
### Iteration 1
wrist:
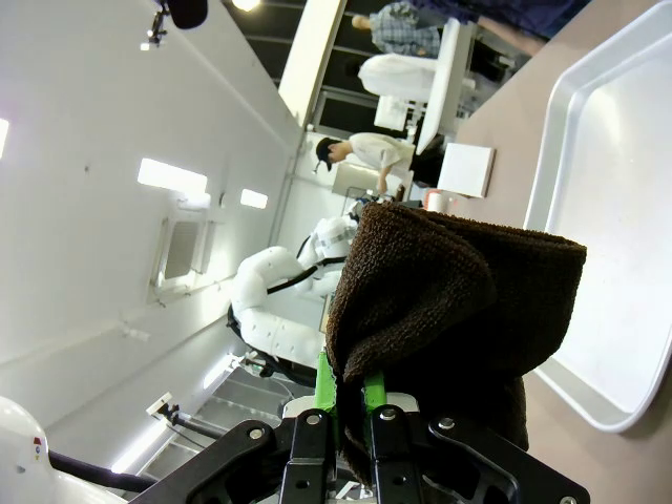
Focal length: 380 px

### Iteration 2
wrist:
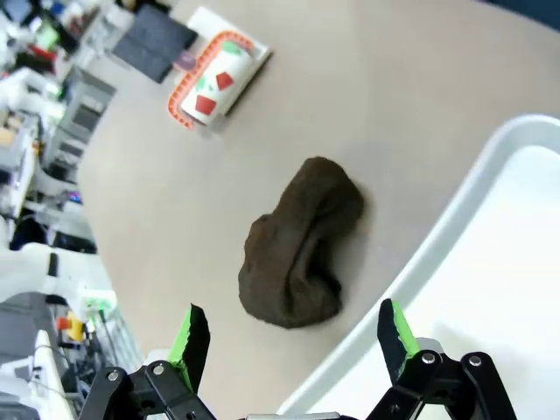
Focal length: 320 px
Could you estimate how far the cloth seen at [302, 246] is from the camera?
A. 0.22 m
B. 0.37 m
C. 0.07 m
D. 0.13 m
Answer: A
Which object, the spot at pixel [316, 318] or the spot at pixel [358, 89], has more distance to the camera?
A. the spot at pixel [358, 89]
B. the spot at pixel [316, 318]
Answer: A
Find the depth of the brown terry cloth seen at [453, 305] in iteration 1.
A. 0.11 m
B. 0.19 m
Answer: A
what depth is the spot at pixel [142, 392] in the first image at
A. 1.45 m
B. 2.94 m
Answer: B
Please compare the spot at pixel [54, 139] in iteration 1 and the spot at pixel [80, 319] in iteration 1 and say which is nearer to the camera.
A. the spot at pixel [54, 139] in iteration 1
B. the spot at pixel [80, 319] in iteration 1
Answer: A
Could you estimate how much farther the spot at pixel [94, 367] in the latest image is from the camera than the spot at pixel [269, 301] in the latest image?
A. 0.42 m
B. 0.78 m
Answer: A
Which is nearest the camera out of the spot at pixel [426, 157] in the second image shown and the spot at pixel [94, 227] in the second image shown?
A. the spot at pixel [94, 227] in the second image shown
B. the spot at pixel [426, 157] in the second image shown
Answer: B
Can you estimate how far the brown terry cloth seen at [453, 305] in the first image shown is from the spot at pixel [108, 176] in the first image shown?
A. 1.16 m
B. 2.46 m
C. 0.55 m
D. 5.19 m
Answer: B
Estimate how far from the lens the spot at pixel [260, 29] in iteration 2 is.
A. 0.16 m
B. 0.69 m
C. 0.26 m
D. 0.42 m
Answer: D
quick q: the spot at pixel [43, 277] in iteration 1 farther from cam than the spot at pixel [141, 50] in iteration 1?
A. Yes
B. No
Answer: B
